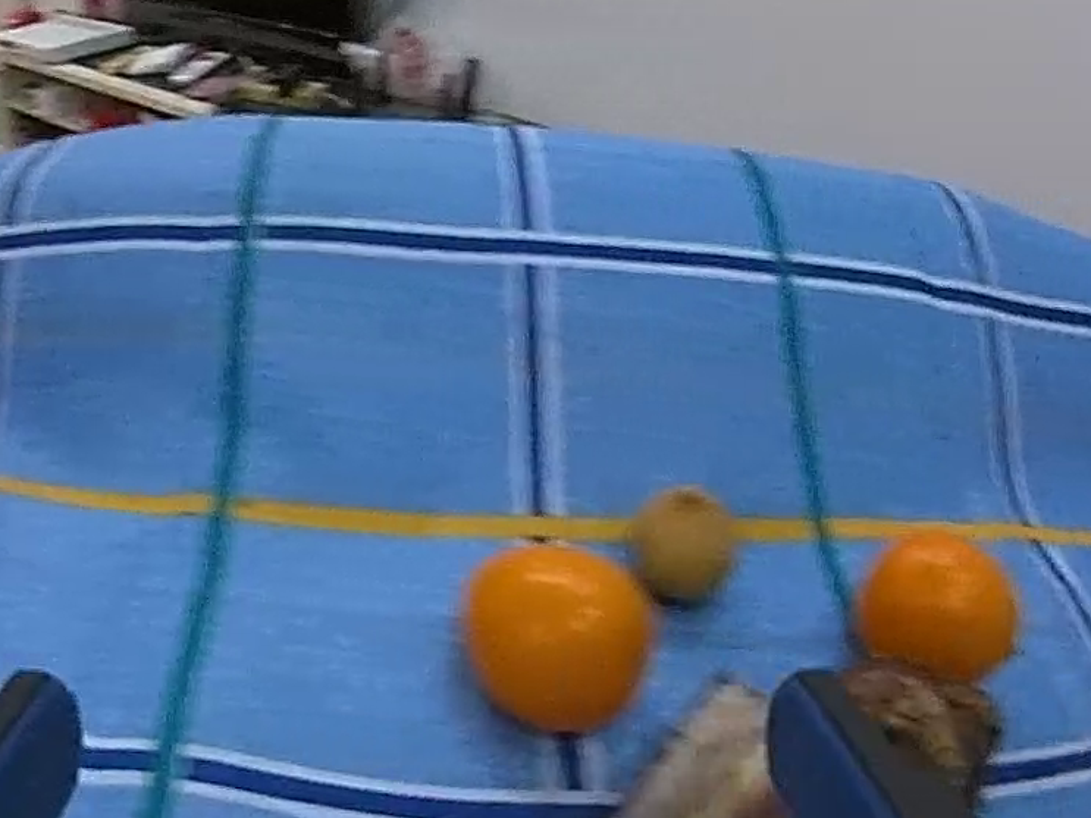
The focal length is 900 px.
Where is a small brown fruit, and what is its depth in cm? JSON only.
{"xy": [686, 539], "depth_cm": 19.9}
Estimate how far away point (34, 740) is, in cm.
10.0
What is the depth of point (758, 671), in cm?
19.0
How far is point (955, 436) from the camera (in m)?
0.240
